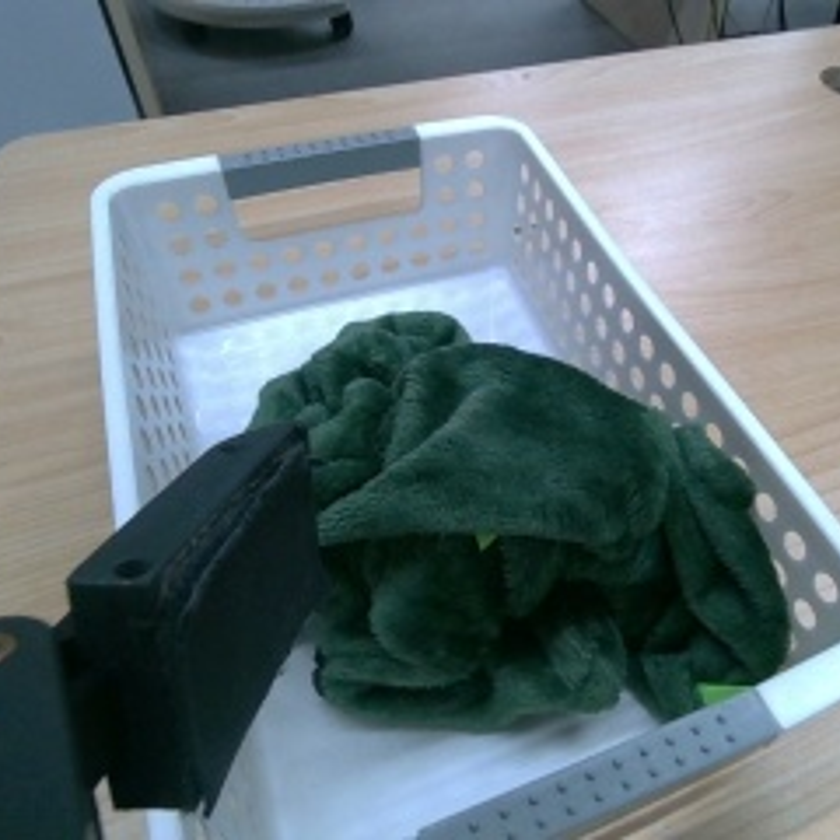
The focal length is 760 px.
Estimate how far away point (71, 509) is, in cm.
27.4
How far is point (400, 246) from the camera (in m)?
0.343
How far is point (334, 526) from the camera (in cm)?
18.7
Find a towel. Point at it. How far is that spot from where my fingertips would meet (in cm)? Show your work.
Where the fingertips would meet: pixel (590, 470), depth: about 11.4 cm
Towel: pixel (519, 509), depth: about 18.2 cm
Forward = object depth - fingertip depth = 18.2 - 11.4 = 6.8 cm
Right of the fingertips: about -1.1 cm
Down from the fingertips: about 1.4 cm
Total distance = sqrt(forward^2 + right^2 + down^2) = sqrt(6.8^2 + (-1.1)^2 + 1.4^2) = 7.0 cm
